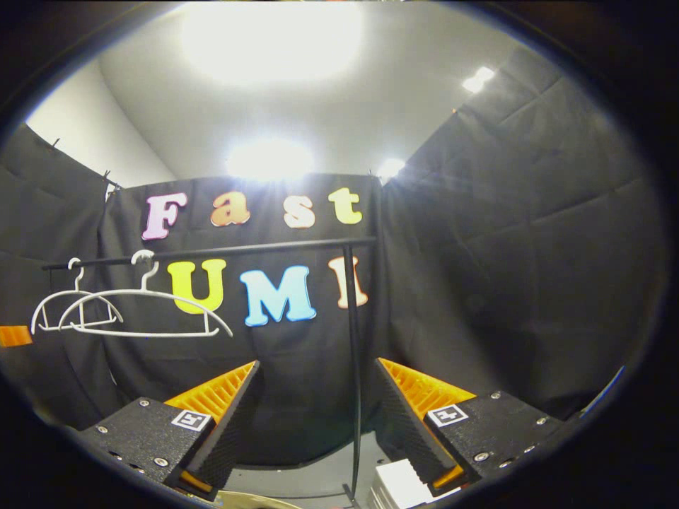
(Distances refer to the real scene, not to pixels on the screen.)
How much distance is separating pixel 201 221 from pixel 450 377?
146.8cm

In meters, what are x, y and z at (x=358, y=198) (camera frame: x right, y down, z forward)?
(0.122, -0.398, 1.379)

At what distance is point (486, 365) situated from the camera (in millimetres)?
614

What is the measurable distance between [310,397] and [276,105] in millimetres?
2777

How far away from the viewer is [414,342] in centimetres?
92.1

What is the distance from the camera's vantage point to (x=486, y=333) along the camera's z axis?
0.657m

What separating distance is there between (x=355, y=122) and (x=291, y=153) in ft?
3.191

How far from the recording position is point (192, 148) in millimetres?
2118

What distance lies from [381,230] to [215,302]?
100.5 centimetres

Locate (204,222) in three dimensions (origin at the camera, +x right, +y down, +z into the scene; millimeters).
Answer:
(-723, -204, 1061)

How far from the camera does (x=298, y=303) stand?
1.060m

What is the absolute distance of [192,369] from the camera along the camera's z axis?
75.4cm

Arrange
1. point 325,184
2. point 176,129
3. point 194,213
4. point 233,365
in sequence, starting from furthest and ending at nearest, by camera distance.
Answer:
point 176,129 > point 325,184 > point 194,213 > point 233,365

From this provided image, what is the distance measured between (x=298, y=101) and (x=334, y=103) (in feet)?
1.294

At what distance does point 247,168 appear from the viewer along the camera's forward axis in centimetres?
286.2

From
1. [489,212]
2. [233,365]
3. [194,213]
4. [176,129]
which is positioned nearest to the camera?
[489,212]

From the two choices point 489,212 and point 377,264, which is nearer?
point 489,212

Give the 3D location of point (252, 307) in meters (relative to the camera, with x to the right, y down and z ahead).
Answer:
(-0.407, 0.284, 0.993)

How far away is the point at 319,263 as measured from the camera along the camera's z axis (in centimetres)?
116.3

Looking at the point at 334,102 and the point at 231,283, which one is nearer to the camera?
the point at 231,283

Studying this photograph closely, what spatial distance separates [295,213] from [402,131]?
90.52 inches

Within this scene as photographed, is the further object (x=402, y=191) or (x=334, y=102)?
(x=334, y=102)

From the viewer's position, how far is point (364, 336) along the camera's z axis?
1091 millimetres
